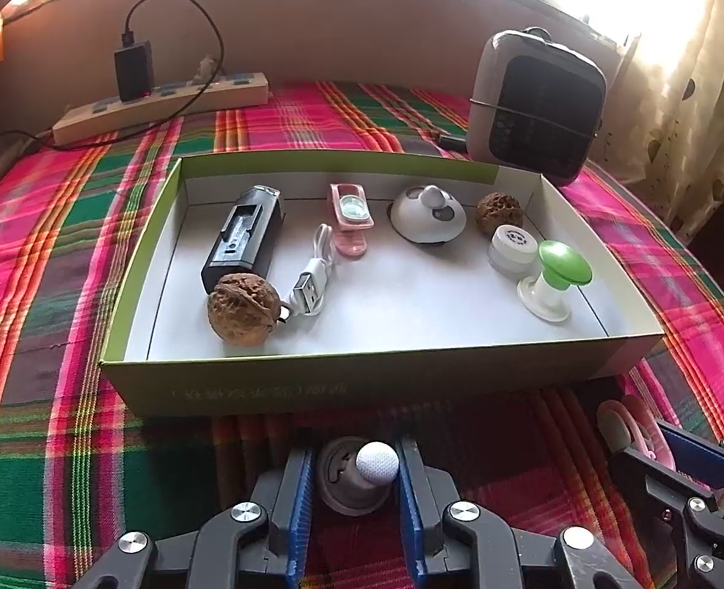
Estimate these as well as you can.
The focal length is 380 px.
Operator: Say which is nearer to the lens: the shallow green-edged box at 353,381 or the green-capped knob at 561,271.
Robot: shallow green-edged box
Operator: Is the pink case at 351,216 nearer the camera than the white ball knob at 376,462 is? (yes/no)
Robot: No.
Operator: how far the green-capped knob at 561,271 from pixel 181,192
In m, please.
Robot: 0.209
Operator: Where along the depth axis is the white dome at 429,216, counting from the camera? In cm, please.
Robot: 20.5
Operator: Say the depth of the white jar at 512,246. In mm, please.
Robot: 195
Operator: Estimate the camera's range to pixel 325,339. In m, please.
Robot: 0.156
